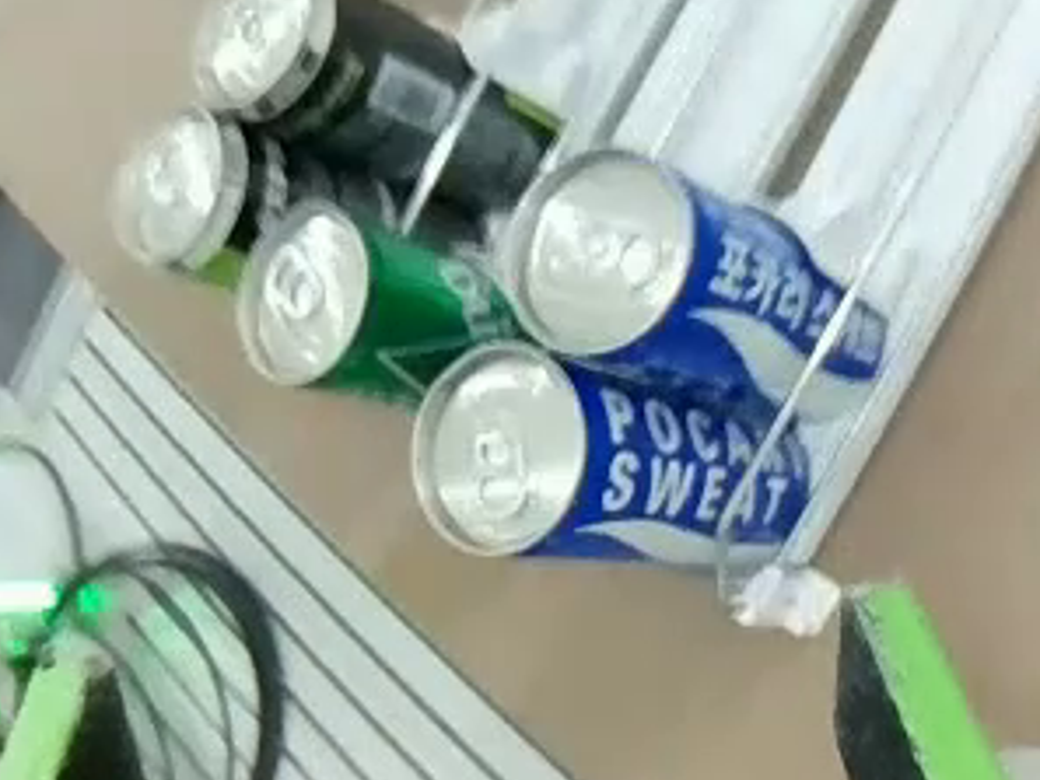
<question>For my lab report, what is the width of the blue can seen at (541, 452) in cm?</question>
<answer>4.6 cm</answer>
